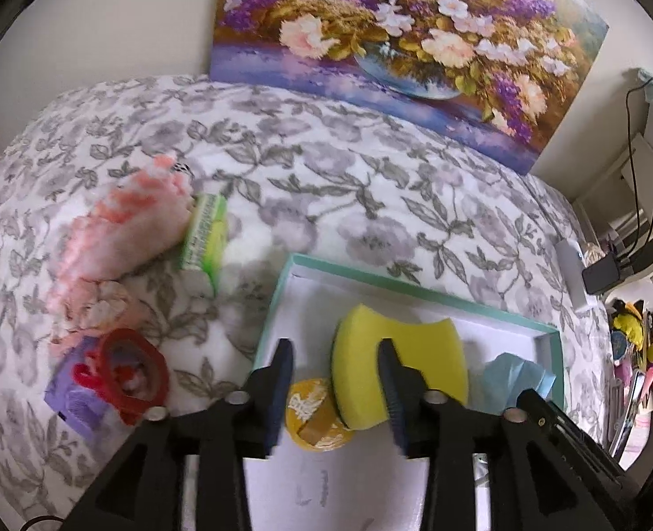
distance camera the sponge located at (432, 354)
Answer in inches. 6.5 inches
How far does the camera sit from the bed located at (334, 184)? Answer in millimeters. 273 millimeters
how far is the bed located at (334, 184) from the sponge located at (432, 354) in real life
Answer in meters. 0.189 meters
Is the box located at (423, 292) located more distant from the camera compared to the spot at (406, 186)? No
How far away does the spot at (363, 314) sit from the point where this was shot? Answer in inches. 6.4 inches
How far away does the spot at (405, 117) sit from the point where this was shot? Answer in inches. 14.7 inches
